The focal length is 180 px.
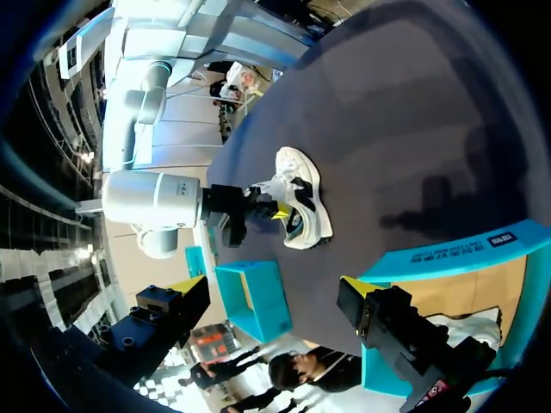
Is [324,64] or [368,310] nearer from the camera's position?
[368,310]

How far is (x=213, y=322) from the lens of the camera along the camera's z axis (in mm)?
2392

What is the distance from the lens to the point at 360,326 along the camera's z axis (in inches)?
2.88

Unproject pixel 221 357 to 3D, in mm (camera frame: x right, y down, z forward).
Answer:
(-1316, 3695, 3334)

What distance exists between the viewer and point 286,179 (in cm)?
44.3

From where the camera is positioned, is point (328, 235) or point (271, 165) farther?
point (271, 165)

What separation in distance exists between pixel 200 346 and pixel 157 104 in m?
4.642

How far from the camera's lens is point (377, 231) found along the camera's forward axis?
353 millimetres

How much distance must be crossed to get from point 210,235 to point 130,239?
1.128 metres

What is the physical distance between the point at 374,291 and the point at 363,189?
1.119ft

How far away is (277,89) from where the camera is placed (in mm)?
557

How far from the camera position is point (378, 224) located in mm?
351

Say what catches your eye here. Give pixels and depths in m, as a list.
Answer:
- white sneaker [302, 197]: 0.430 m

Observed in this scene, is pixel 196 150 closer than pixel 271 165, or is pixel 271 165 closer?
pixel 271 165

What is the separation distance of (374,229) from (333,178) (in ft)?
0.529

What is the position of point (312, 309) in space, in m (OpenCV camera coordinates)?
(0.126, 0.327, 0.532)

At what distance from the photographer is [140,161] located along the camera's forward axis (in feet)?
5.268

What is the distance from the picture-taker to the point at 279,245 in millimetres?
642
